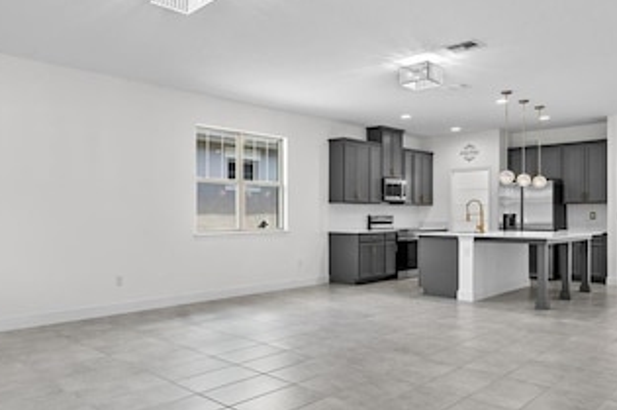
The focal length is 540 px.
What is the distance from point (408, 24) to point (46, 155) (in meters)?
3.75

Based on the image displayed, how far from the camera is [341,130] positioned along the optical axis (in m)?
9.39

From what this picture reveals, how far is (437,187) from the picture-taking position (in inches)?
444

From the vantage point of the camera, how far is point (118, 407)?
3092 millimetres

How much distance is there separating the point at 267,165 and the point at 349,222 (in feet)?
7.02

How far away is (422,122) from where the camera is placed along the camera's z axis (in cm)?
949

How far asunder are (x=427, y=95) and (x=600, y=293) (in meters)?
3.85

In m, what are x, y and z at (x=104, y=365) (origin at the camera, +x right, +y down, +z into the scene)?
(-1.56, 1.22, 3.91)

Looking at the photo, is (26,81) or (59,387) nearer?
(59,387)

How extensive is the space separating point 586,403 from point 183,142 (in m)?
5.09

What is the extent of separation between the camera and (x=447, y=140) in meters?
11.2

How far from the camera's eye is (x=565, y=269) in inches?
303

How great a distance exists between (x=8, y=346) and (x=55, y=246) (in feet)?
4.20

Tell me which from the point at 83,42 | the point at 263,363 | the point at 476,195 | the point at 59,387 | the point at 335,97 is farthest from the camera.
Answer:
the point at 476,195

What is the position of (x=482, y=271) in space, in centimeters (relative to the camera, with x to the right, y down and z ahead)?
(229, 91, 751)

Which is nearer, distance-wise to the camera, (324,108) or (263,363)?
(263,363)

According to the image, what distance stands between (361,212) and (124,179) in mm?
4912

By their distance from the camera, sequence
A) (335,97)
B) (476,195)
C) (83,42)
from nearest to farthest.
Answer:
(83,42) < (335,97) < (476,195)

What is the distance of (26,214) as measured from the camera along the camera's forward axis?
5174 millimetres

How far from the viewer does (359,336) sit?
5.05 meters

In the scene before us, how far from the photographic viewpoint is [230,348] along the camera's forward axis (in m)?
4.54

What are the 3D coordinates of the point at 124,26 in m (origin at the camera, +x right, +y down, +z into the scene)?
(-1.58, -1.51, 4.46)

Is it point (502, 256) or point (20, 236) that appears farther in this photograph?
point (502, 256)
